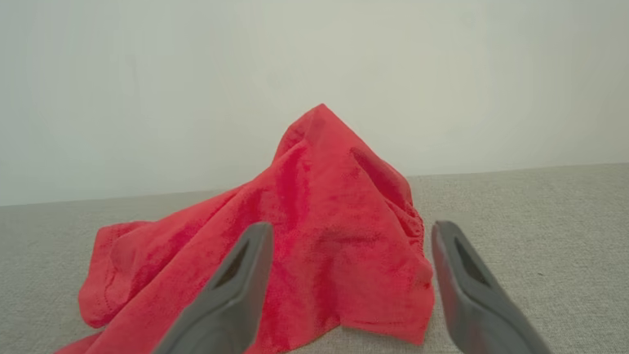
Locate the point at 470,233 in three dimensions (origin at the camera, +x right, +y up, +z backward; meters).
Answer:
(0.120, -0.044, -0.296)

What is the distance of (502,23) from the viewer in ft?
1.50

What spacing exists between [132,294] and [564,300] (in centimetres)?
25.9

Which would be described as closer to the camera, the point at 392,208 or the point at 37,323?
the point at 392,208

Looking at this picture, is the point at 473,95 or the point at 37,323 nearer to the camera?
the point at 37,323

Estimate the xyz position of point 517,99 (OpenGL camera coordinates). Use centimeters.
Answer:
(26.0, 10.1, -48.8)

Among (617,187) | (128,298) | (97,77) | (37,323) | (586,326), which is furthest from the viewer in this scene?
(97,77)

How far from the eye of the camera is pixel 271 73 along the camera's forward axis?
54.0 cm

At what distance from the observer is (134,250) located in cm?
25.7

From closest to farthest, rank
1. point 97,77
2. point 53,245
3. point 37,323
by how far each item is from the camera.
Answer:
1. point 37,323
2. point 53,245
3. point 97,77

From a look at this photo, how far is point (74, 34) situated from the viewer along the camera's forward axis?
0.57m

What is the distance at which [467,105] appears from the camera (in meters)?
0.51

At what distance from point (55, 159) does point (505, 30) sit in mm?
673

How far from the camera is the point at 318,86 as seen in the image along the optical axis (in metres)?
0.54

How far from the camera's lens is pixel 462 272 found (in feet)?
0.27

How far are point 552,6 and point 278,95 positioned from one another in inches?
13.92

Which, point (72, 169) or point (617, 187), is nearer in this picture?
point (617, 187)

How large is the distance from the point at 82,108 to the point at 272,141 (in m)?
0.28

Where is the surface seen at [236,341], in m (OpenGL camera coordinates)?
(-0.016, -0.034, -0.085)

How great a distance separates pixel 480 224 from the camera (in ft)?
1.00

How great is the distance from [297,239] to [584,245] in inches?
8.21

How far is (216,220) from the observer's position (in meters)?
0.22

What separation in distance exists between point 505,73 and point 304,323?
41.1 cm
